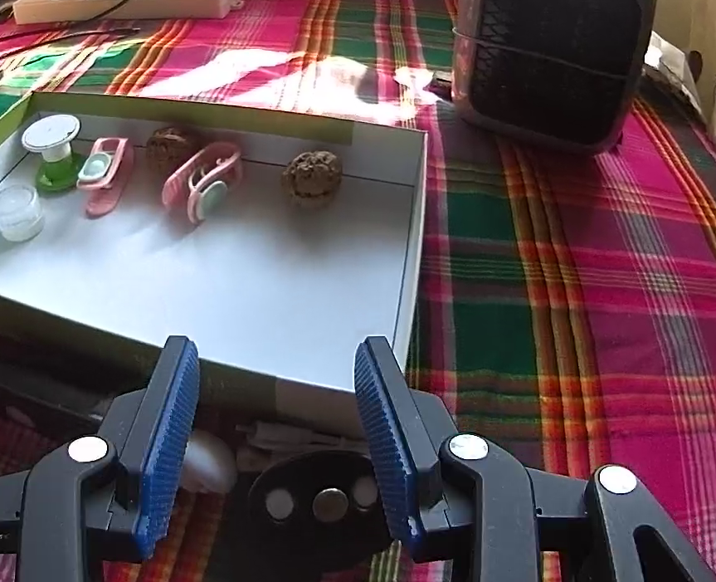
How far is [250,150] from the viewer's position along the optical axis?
0.261 meters

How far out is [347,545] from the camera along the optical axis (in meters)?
0.144

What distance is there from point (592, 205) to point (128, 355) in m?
0.252

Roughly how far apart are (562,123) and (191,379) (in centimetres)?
26.0

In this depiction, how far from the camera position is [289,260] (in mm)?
226

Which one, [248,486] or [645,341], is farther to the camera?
[645,341]

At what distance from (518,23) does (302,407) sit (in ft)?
0.747

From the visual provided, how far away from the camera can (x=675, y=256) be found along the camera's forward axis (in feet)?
0.831

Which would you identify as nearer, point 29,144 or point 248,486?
point 248,486

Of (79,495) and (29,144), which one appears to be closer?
(79,495)

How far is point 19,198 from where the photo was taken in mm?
210

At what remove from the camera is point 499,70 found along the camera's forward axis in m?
0.268

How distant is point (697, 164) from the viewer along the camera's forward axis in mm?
320

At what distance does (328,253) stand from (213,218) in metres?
0.059

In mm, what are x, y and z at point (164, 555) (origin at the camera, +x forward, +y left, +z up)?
(143, 58, -89)

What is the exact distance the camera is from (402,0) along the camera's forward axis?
1.533ft

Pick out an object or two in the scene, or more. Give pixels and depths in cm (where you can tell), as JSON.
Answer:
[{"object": "white-topped green spool", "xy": [56, 155], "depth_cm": 23.0}, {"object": "pink heater", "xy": [554, 40], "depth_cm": 24.4}, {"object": "walnut", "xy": [168, 146], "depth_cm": 23.9}, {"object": "pink clip", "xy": [104, 168], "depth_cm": 22.4}, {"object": "small clear jar", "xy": [18, 211]}]

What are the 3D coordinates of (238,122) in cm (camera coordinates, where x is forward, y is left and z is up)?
(25.0, 6.1, 8.7)
